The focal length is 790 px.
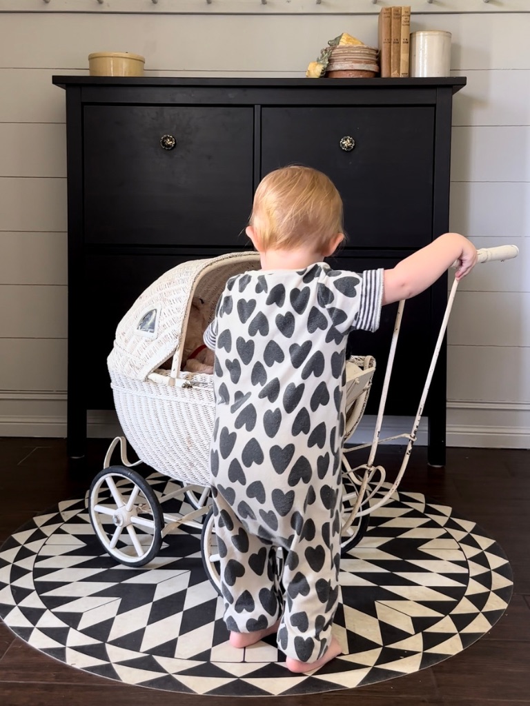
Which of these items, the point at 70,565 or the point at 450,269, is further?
the point at 450,269

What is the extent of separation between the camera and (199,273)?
1.86 meters

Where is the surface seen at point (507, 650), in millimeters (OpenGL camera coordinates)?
(501, -615, -1623)

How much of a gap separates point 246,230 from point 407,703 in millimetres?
949

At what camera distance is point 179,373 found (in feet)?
6.03

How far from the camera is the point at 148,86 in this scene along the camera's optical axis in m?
2.77

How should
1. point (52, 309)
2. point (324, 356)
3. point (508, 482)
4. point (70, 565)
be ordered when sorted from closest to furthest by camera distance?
point (324, 356) < point (70, 565) < point (508, 482) < point (52, 309)

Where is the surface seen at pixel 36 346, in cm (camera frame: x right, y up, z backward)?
(-96, 3, -329)

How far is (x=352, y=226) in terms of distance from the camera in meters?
2.80

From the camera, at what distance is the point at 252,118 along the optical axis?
2.77 meters

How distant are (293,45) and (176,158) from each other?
2.38ft

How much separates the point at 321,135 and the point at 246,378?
1526 mm

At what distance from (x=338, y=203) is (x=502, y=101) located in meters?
1.86

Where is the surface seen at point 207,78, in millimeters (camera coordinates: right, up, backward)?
(-201, 958, -2738)

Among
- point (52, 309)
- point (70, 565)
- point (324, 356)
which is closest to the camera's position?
point (324, 356)

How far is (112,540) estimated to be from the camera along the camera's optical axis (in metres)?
2.04

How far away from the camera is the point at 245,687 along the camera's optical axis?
149 cm

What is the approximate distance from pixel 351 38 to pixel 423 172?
566 millimetres

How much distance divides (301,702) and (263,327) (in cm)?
69

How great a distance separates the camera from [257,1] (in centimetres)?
306

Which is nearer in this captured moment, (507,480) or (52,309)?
(507,480)

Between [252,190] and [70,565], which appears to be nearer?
[70,565]

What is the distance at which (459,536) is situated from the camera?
7.28ft
